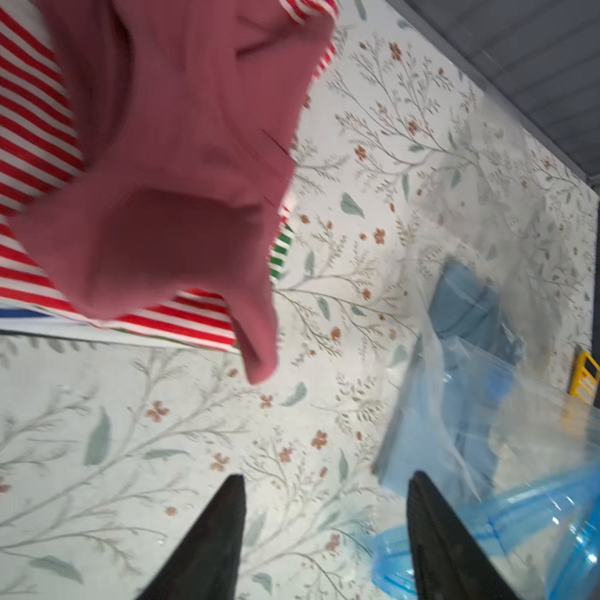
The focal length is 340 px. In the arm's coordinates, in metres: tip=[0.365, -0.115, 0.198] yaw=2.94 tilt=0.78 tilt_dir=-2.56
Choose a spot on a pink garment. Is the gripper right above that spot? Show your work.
Pink garment: pixel (190, 76)
Going straight down, the gripper lands at: (182, 385)
Offset right in the picture ~ -0.011 m (measured in the arm's xy plane; from this camera angle, the point appears right of the landing spot)
Offset up in the picture ~ 0.178 m
Picture right, in the arm's axes = (cos(yaw), sin(yaw)) = (cos(2.94), sin(2.94)) = (-0.980, 0.200)
Picture up, in the arm's axes = (-sin(yaw), cos(yaw)) = (-0.200, -0.980)
Move = offset right * picture right + offset up * picture up = -0.011 * (-0.980, 0.200) + 0.178 * (-0.200, -0.980) = (-0.025, -0.177) m
New position = tip + move = (0.365, -0.115) + (-0.025, -0.177) = (0.340, -0.292) m
Length of the move = sqrt((-0.025)**2 + (-0.177)**2) = 0.179 m
Lined up (within 0.02 m)? 0.179 >= 0.02, so no
